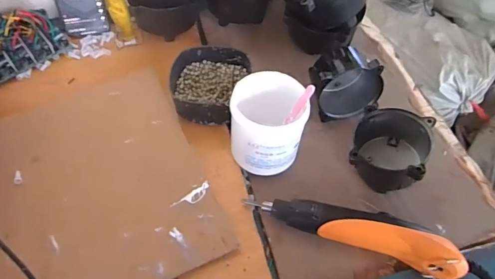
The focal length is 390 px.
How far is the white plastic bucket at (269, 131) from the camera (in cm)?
51.4
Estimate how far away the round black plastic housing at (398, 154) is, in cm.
51.7
